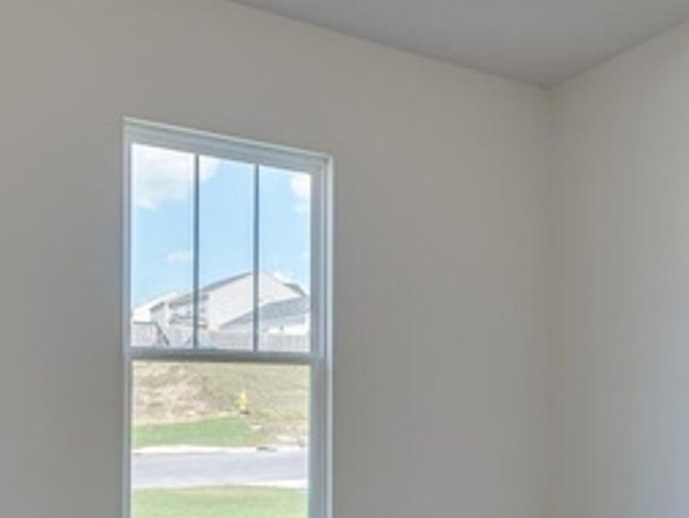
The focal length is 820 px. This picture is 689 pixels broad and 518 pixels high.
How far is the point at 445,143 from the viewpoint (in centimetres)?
387

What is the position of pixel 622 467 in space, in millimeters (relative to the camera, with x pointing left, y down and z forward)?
(-1254, 939, 3518)

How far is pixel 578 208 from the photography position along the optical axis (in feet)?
12.9

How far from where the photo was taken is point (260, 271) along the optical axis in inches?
135

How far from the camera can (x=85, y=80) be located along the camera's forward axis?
123 inches

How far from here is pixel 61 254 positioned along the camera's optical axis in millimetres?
2995

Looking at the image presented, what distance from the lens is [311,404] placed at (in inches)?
137

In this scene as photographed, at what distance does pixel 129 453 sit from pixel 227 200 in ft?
3.46

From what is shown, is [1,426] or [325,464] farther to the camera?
[325,464]

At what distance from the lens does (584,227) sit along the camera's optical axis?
389 cm

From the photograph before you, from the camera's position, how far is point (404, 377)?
143 inches

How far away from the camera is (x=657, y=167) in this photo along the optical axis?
3.49 metres

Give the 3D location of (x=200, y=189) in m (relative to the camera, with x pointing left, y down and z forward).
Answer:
(0.55, -0.26, 3.34)

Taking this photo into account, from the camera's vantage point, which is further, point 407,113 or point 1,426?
point 407,113

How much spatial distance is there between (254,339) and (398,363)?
66 centimetres

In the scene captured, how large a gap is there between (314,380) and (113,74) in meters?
1.40

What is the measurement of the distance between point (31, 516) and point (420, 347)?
5.60 feet

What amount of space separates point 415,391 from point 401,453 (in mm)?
286

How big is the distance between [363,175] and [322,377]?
89 centimetres

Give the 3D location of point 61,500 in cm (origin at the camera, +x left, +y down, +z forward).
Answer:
(97, 84, 289)

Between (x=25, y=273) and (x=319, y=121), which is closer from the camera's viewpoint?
(x=25, y=273)
